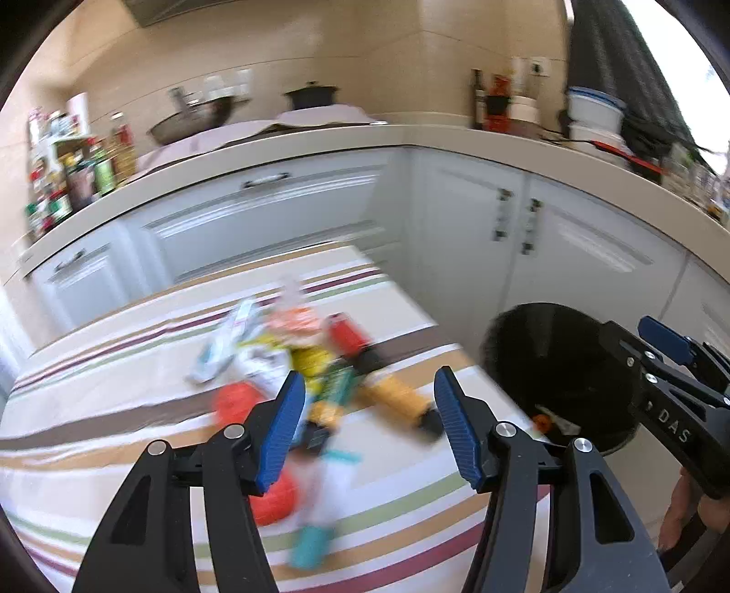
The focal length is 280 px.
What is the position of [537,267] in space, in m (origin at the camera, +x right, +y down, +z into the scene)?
(0.343, -0.079, 0.493)

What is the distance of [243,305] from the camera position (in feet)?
0.86

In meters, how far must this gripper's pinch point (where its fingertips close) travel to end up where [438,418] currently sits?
0.08

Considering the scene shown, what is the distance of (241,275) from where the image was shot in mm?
381

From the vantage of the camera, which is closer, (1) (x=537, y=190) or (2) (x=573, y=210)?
(2) (x=573, y=210)

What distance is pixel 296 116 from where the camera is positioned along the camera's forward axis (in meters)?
0.65

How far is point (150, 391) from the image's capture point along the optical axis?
210 mm

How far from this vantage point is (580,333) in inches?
14.62

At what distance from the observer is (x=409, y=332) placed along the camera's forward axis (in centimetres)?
26.8

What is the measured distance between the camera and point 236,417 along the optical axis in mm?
149

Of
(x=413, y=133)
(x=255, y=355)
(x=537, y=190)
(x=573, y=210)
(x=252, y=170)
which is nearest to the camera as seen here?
(x=255, y=355)

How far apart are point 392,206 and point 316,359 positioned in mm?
681

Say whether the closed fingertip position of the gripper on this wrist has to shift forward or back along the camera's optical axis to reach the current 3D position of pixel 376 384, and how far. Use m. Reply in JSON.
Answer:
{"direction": "forward", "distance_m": 0.066}

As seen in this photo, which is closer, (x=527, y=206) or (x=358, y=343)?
(x=358, y=343)

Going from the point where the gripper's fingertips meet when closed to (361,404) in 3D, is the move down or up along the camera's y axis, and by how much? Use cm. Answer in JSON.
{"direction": "down", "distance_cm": 4.1}

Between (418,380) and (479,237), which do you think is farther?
(479,237)

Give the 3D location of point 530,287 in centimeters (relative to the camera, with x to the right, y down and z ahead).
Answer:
(34.4, -4.0, 52.4)

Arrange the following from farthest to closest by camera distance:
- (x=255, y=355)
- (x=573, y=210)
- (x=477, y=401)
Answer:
(x=573, y=210) → (x=255, y=355) → (x=477, y=401)

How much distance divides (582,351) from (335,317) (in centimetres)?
42.2

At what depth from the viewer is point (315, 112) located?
0.66 meters

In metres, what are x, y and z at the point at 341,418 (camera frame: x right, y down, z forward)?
(-0.020, 0.084, 0.198)

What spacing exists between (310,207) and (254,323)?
0.51 m

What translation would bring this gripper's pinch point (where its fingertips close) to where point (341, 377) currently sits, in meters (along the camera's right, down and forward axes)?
(-0.020, 0.019, 0.073)

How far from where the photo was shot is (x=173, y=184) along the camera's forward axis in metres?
0.48

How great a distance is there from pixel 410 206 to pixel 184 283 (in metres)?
0.68

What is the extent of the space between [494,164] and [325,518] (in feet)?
2.06

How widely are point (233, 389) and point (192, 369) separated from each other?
107 mm
